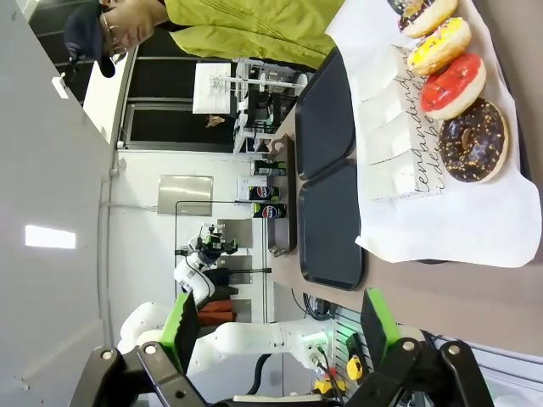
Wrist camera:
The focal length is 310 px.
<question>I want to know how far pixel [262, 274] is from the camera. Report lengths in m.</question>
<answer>It's roughly 4.809 m from the lens.</answer>
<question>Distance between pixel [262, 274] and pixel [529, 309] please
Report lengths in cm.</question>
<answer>Approximately 470.2 cm.</answer>
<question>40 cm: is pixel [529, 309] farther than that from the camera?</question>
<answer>no</answer>
